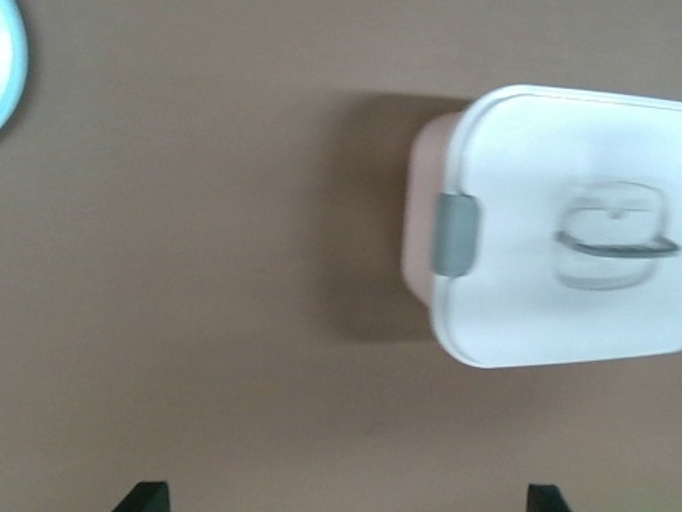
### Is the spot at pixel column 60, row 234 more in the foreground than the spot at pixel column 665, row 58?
Yes

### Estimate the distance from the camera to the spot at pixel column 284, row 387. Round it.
63 centimeters

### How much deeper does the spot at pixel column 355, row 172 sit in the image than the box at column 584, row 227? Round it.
9 centimeters

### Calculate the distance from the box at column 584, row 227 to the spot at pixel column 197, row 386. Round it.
40 centimeters

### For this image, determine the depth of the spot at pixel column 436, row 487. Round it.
72 centimeters

